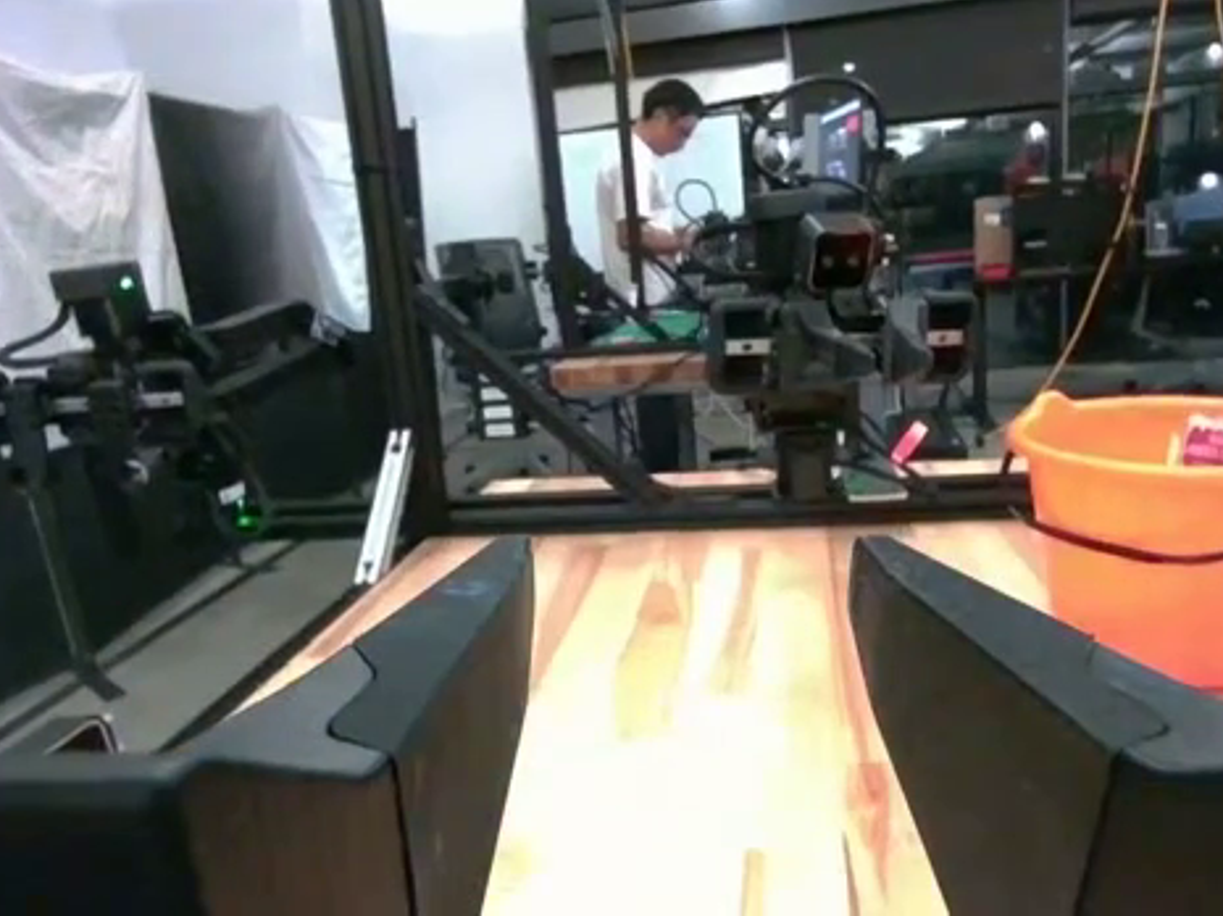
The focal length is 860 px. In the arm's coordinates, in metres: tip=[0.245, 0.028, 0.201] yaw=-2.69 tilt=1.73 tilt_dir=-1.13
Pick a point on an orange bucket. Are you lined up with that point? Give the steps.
Orange bucket: pixel (1171, 535)
Going straight down, the gripper lands: below the picture
Gap right in the picture: about 0.241 m
Gap up in the picture: about 0.289 m
Picture right, in the arm's axes = (cos(yaw), sin(yaw)) = (cos(-2.69), sin(-2.69)) = (-0.900, -0.436)
Picture up, in the arm's axes = (-sin(yaw), cos(yaw)) = (0.436, -0.900)
Move = gap right * picture right + gap up * picture up = 0.241 * (-0.900, -0.436) + 0.289 * (0.436, -0.900) = (-0.091, -0.365) m
Target = tip + move = (0.245, 0.028) + (-0.091, -0.365) = (0.154, -0.337) m
Distance to move = sqrt((-0.091)^2 + (-0.365)^2) = 0.376 m
Lined up (within 0.02 m)? 0.376 >= 0.02, so no
